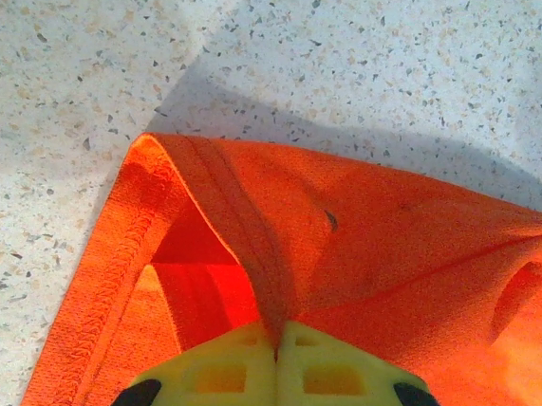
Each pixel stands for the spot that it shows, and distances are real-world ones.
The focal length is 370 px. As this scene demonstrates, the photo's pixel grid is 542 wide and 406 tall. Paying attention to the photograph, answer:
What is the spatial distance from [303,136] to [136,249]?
82mm

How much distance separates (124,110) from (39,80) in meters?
0.03

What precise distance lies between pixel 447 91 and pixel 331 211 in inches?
3.73

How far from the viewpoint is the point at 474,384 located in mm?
187

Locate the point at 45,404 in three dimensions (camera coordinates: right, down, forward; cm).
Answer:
(-8.2, 7.3, 13.2)

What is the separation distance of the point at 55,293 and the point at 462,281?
161 mm

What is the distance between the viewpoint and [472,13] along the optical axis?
0.18m

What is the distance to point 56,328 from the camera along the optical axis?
132mm

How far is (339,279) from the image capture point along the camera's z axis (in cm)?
14.1

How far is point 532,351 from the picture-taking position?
0.19m

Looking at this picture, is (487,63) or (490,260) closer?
(490,260)

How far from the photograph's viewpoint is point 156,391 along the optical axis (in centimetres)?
6.0

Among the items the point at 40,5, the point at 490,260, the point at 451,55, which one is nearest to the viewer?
the point at 40,5

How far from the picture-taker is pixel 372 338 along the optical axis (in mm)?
140

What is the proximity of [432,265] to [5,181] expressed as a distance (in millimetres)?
164

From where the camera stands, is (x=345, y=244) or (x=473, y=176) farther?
(x=473, y=176)

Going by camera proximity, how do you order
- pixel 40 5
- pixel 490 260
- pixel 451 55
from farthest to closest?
pixel 451 55 → pixel 490 260 → pixel 40 5

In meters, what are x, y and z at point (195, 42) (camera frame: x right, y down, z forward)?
(-0.029, -0.062, 0.143)

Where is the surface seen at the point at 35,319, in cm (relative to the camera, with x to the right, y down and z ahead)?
(-8.5, 4.2, 13.2)

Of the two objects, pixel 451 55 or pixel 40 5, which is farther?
pixel 451 55

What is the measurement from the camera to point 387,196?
0.16 meters

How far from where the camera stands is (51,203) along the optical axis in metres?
0.13

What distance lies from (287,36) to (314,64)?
0.02m
